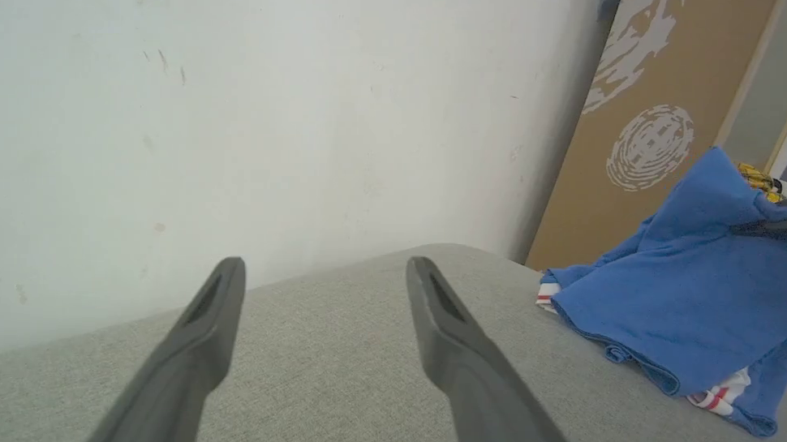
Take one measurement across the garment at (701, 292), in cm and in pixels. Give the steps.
Physical span ≈ 17.4 cm
Opposite edges: (645, 373), (767, 200)
Span in the image = sqrt((767 - 645)^2 + (373 - 200)^2) = 212 px
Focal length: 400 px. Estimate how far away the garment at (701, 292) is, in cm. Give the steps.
Depth = focal length * physical span / span in the image = 400 * 17.4 / 212 = 32.8 cm
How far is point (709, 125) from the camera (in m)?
0.72
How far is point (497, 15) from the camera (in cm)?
65.8
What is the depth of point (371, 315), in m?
0.36
